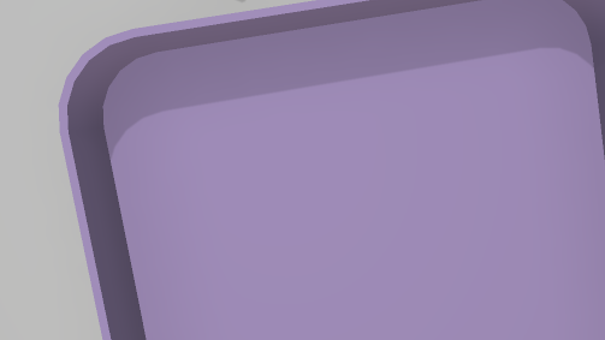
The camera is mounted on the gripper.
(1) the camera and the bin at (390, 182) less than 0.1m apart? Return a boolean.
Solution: false
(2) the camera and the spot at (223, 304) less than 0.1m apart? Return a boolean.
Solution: false
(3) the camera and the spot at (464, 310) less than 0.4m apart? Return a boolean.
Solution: true
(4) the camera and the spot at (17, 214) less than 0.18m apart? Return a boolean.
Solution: false
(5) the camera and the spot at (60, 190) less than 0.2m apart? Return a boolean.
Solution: false
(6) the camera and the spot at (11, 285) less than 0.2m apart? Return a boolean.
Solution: false
